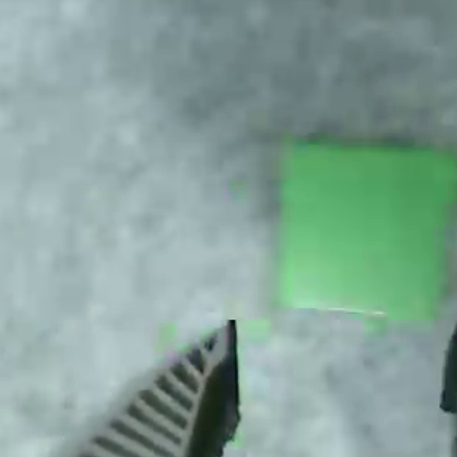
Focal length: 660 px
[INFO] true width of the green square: 1.5 in
